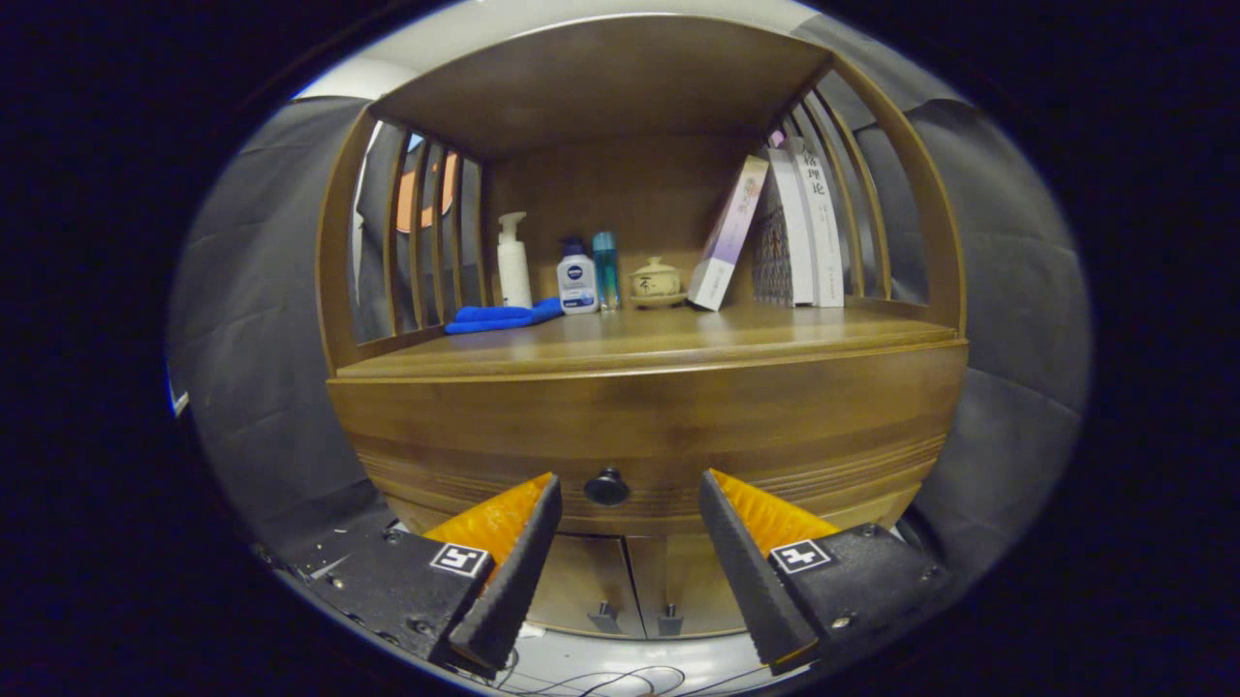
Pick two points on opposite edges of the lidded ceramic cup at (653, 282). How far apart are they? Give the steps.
True size ≈ 7.3 cm
Opposite edges: (629, 286), (681, 278)
Apparent size = √((681 − 629)² + (286 − 278)²) = 53 px
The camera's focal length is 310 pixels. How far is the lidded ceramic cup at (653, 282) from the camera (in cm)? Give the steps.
Depth = focal length × true size ÷ apparent size = 310 × 7.3 ÷ 53 = 42.7 cm
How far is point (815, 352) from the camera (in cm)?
14.8
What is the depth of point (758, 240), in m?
0.412
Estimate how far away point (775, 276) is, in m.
0.369
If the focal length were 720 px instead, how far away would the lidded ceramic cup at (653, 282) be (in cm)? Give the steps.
Depth = focal length × true size ÷ apparent size = 720 × 7.3 ÷ 53 = 99.2 cm
